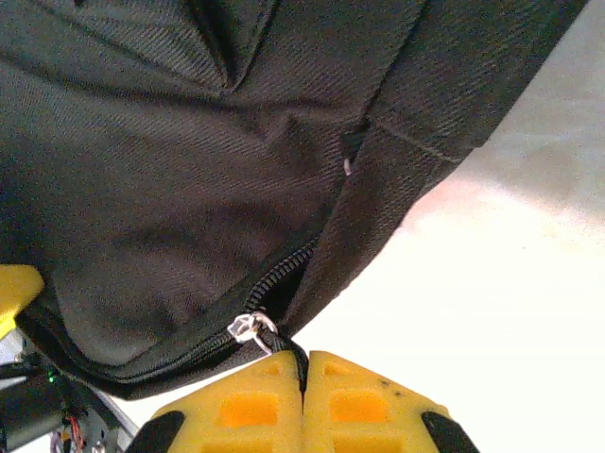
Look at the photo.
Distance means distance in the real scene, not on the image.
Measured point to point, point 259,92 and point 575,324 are 14.7cm apart.
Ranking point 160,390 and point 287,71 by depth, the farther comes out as point 160,390.
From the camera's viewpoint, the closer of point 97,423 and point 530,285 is point 530,285.
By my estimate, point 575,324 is 13.7cm from the camera.
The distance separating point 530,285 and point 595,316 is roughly 2.2cm.
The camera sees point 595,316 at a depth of 13.3cm.
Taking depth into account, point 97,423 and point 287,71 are 39.4cm apart.
